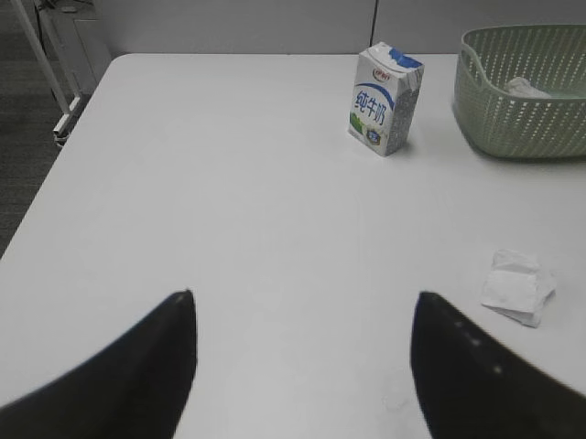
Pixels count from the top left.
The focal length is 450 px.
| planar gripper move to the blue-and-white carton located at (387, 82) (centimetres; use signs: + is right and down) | [+9.0, -3.0] |
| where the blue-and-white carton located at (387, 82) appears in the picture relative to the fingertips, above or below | above |
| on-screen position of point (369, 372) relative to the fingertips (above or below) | below |
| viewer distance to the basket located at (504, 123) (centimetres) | 46.9 |
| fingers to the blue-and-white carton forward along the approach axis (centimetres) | 37.9 |
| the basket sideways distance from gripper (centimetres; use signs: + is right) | +21.1 |
